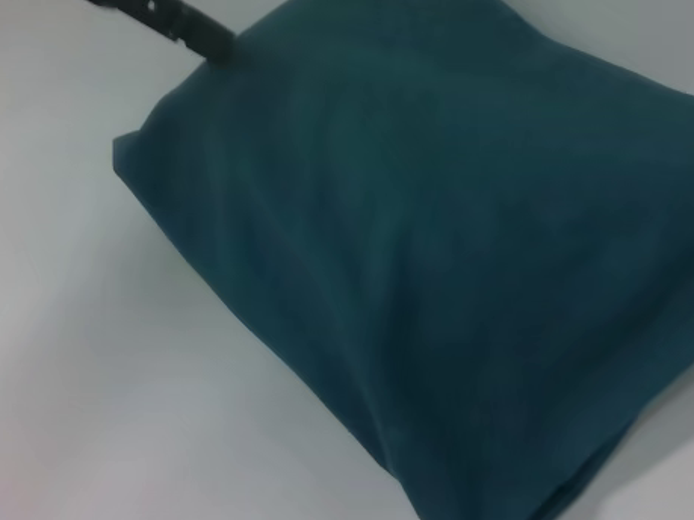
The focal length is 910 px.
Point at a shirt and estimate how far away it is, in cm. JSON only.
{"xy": [469, 244], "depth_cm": 40.8}
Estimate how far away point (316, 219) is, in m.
0.437
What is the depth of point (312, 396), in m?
0.405
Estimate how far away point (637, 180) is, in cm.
40.2
